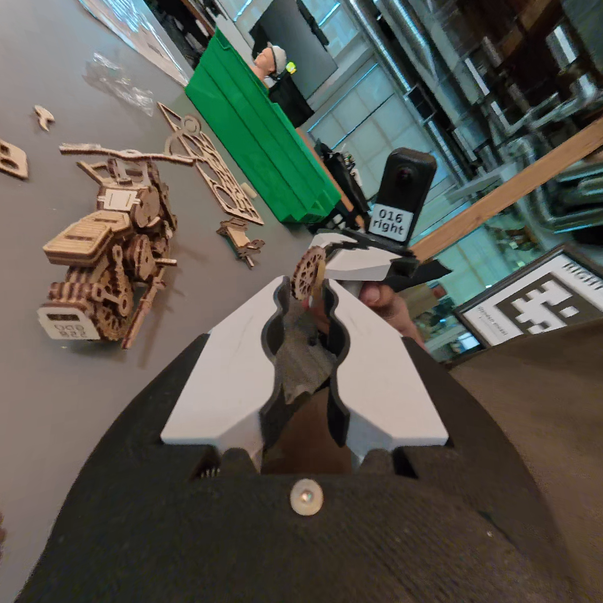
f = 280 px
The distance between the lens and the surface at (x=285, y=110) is 3.0 meters.
